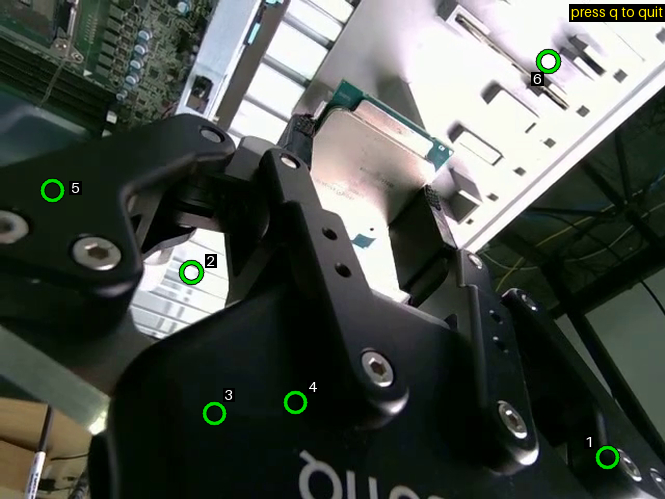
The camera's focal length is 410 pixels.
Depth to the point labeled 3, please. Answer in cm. Approx. 5.8 cm.
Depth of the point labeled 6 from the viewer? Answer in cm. Approx. 36.3 cm.
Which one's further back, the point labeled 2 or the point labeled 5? The point labeled 2.
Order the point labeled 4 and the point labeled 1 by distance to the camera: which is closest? The point labeled 4.
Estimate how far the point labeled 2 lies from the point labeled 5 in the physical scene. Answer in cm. Approx. 49.6 cm.
